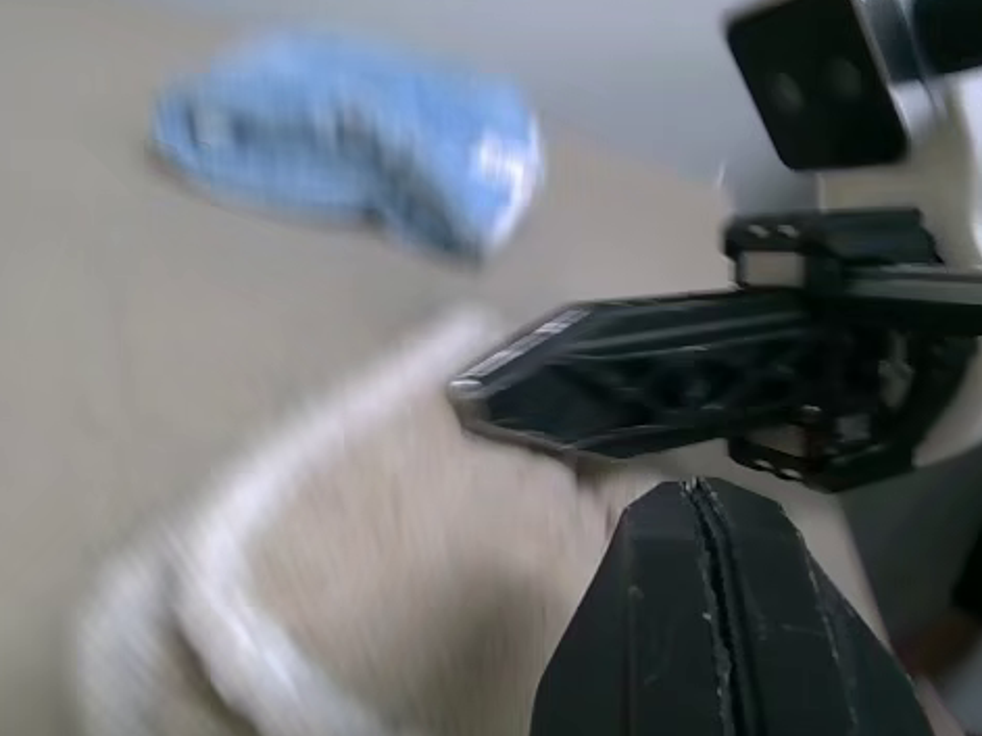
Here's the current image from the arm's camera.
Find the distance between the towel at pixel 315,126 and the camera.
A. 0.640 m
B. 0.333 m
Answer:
B. 0.333 m
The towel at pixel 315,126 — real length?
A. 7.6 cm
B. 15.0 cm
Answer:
B. 15.0 cm
